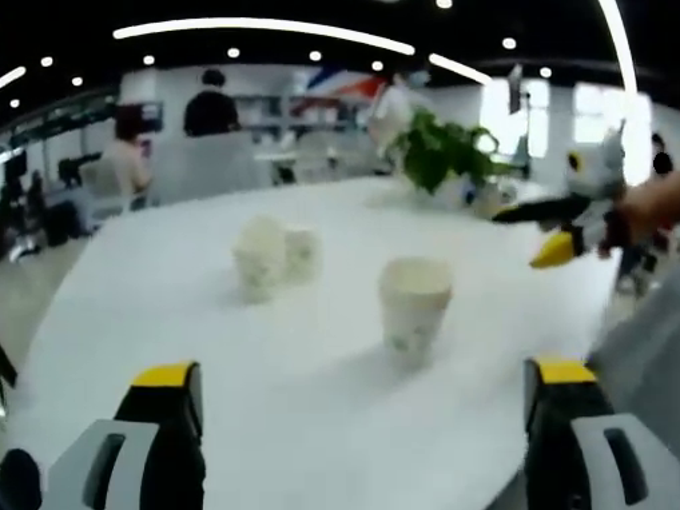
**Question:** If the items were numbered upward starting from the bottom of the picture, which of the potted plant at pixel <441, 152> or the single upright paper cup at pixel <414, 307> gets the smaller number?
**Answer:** the single upright paper cup

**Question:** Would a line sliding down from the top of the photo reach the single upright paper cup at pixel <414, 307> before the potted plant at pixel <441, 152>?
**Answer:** no

